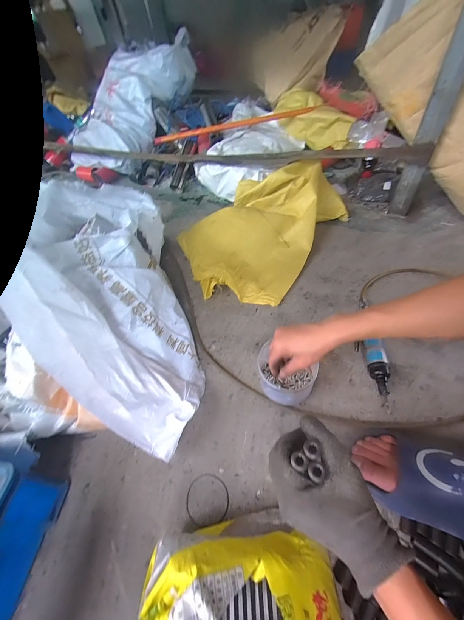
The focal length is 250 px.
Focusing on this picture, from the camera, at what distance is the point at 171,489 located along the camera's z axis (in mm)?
449

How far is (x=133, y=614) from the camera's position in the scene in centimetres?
34.8

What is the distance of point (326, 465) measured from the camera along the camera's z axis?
25.6 cm

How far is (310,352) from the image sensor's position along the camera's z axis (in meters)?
0.408

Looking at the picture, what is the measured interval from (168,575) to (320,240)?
0.846 m

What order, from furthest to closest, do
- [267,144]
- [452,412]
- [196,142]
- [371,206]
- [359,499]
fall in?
[196,142] > [267,144] > [371,206] > [452,412] > [359,499]

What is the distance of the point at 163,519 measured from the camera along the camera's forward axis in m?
0.422

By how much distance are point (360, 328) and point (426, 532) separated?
31.1cm

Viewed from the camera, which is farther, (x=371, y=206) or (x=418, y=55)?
(x=371, y=206)

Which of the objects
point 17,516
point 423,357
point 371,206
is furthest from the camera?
point 371,206

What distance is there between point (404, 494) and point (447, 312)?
0.272 metres

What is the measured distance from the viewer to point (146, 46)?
126.9 cm

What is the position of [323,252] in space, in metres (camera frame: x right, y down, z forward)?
(0.290, -0.182, 0.799)

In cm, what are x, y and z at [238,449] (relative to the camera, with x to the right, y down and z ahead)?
(1.3, 26.5, 47.8)

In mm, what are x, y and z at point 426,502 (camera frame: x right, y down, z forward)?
(277, 273, 358)

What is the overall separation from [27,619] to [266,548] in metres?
0.382

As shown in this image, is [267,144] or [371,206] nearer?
[371,206]

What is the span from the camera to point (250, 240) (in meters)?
0.790

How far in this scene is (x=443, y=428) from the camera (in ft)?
1.501

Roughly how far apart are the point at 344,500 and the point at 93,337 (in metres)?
0.441

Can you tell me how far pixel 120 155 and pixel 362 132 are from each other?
111.1 cm

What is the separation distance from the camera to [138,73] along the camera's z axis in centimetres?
131.8

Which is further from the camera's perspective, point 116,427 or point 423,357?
point 423,357
